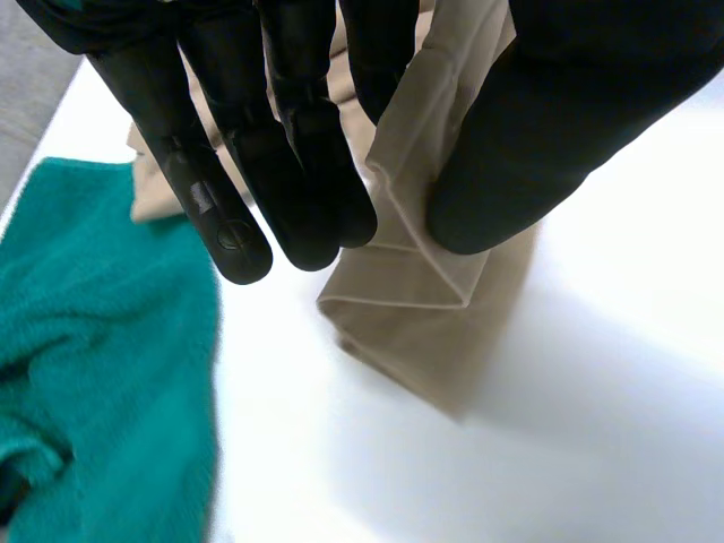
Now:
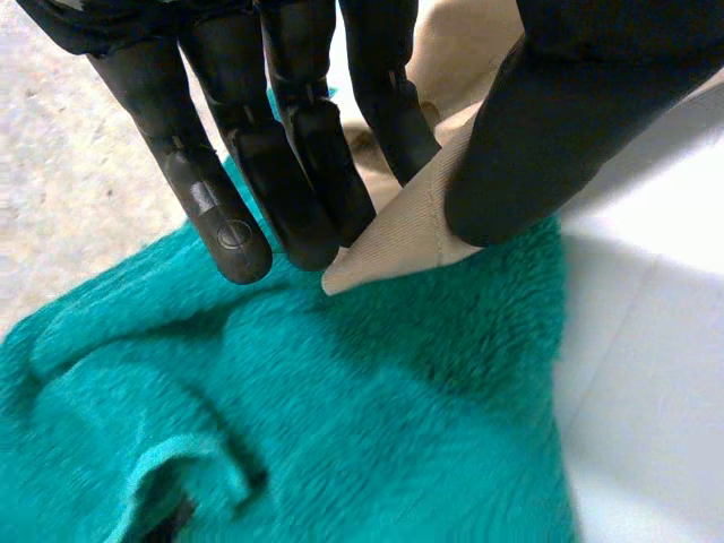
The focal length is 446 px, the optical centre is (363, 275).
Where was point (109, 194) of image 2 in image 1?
out of view
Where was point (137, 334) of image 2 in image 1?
out of view
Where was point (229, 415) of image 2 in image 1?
[41, 422]
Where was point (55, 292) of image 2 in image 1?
out of view
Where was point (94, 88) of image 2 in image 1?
out of view
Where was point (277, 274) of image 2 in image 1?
[62, 331]
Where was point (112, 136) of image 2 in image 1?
out of view
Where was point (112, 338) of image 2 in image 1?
out of view
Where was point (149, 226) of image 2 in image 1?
out of view
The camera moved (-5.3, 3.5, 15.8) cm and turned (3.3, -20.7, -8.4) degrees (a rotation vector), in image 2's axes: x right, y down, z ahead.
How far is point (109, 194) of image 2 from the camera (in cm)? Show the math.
Same point in image 1: out of view, so can't triangulate
Estimated depth ≈ 52.1 cm
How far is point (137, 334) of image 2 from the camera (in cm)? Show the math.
Same point in image 1: out of view, so can't triangulate
Estimated depth ≈ 20.6 cm
